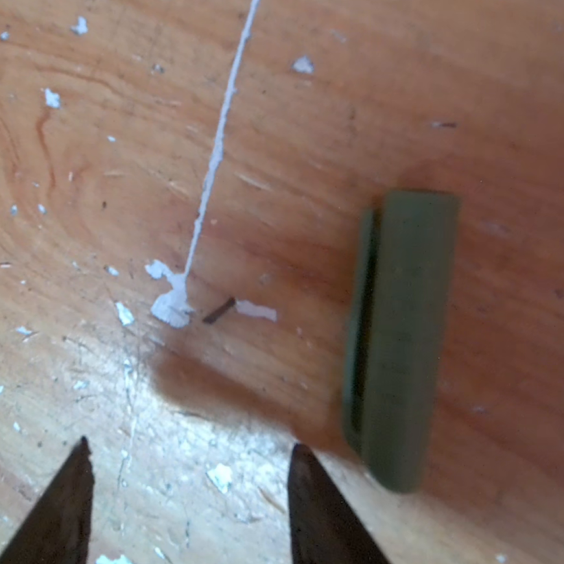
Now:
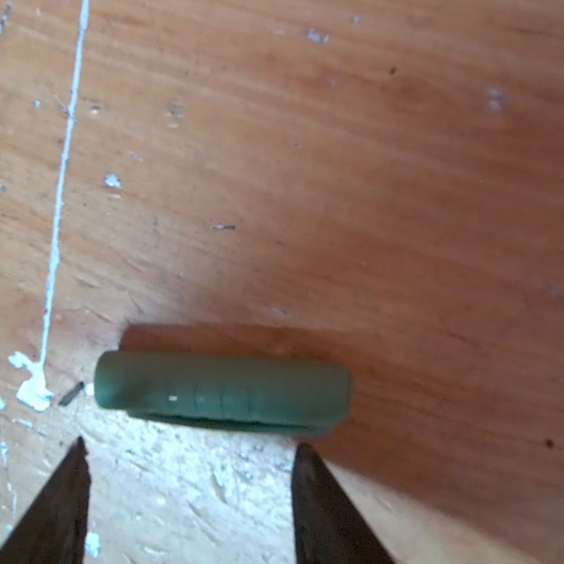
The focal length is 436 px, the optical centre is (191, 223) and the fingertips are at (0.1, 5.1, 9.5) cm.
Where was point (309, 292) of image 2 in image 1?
[542, 206]
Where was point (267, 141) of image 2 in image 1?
[515, 22]
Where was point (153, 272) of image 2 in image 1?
[340, 175]
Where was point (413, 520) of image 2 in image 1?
out of view
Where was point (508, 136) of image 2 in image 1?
out of view
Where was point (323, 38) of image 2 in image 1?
out of view
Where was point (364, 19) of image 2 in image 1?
out of view
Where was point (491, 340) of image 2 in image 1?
out of view
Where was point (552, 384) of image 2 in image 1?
out of view
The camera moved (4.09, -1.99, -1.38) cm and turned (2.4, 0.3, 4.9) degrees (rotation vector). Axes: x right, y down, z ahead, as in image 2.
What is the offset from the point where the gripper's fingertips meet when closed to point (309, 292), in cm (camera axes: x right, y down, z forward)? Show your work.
In image 1: (542, 206)
Lens distortion: small
Without the rotation = (542, 206) rotated by (-2.4, -0.3, -4.9) degrees = (536, 195)
Disparity in x = 536 − 309 = 227 px
Pixels from centre = 536 − 191 = 345 px
Depth = (focal length × move right − pixels from centre × move ahead) / disparity = (436 × 4.09 − 345 × (-1.38)) / 227 = (1783.24 − (-476.1)) / 227 = 2259.34 / 227 = 10.0 cm
Right of the camera = (x − centre x) × depth / focal length = (309 − 191) × 10.0 / 436 = 2.7 cm
Down from the camera = (y − centre y) × depth / focal length = (292 − 223) × 10.0 / 436 = 1.6 cm
From the fingertips = (right, down, depth) − fingertips = (2.7, 1.6, 10.0) − (0.1, 5.1, 9.5) = (2.6, -3.5, 0.5) cm
Would closing now pinch that exact spot? no
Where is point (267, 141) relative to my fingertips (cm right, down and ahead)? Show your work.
In image 1: (515, 22)
Lens distortion: small
Without the rotation = (515, 22) rotated by (-2.4, -0.3, -4.9) degrees = (488, 18)
Disparity in x = 488 − 267 = 221 px
Pixels from centre = 488 − 191 = 297 px
Depth = (focal length × move right − pixels from centre × move ahead) / disparity = (436 × 4.09 − 297 × (-1.38)) / 221 = (1783.24 − (-409.86)) / 221 = 2193.1 / 221 = 9.9 cm
Right of the camera ≈ 1.7 cm
Down from the camera ≈ -1.7 cm
From the fingertips = (right, down, depth) − fingertips = (1.7, -1.7, 9.9) − (0.1, 5.1, 9.5) = (1.6, -6.8, 0.4) cm
Would closing now pinch that exact spot? no
